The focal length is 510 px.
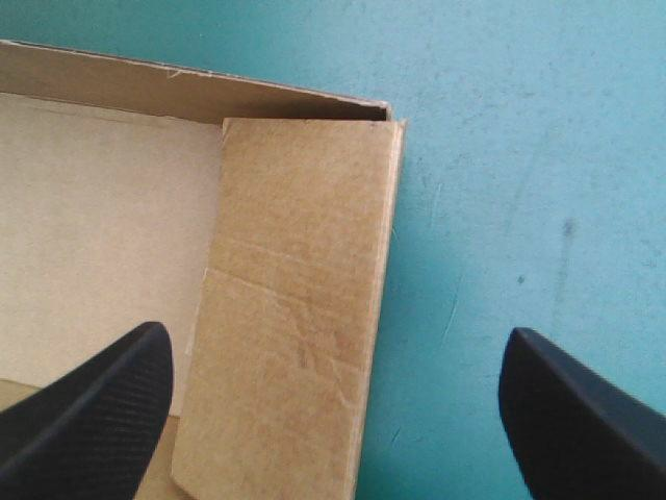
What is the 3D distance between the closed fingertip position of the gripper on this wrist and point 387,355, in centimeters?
17.7

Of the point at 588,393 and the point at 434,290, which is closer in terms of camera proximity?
the point at 588,393

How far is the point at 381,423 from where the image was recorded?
0.960 feet

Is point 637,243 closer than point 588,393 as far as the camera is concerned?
No

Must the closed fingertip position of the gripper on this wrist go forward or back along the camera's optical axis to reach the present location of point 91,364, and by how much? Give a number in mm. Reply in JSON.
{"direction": "back", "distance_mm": 25}

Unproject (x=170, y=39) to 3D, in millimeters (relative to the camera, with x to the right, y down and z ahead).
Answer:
(-96, -111, 308)

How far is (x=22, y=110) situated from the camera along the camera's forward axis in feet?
1.05

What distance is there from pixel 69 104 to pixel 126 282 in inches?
4.47

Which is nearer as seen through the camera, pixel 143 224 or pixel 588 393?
pixel 588 393

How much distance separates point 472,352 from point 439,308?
30mm

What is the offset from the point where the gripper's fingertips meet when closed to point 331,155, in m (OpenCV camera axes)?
(-0.001, -0.059, 0.077)

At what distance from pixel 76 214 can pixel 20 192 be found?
0.128ft

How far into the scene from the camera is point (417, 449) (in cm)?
29.0

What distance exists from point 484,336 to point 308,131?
156 mm

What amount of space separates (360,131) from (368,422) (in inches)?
7.07

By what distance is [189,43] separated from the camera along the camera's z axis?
306 mm

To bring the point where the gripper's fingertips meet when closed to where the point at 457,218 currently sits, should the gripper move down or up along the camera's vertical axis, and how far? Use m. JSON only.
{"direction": "up", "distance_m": 0.036}

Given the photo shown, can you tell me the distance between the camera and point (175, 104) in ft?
0.86

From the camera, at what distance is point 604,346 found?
0.907 feet

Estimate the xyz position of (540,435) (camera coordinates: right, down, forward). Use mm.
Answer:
(41, 41, 102)

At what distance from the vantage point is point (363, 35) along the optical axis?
0.959 ft

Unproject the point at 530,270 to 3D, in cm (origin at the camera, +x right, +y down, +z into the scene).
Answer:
(10.8, 2.4, 28.1)

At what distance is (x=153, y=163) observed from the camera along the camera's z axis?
30.9cm

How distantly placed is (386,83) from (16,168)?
23.1 cm

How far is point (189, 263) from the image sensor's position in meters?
0.31
